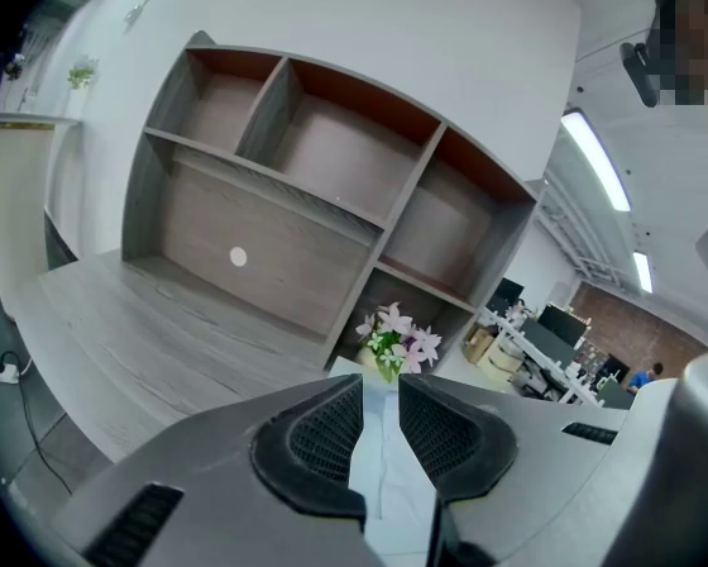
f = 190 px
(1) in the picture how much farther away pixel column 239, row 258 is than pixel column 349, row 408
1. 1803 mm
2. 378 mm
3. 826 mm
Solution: 2
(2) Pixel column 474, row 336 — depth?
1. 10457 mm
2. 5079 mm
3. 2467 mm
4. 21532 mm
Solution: 3
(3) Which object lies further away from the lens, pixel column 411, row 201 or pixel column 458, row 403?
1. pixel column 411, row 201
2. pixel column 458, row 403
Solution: 1
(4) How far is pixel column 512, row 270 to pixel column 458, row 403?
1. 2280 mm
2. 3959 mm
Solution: 2
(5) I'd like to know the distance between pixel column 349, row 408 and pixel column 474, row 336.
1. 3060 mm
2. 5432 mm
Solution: 1
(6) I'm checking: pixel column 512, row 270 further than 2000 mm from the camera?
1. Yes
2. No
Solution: 1
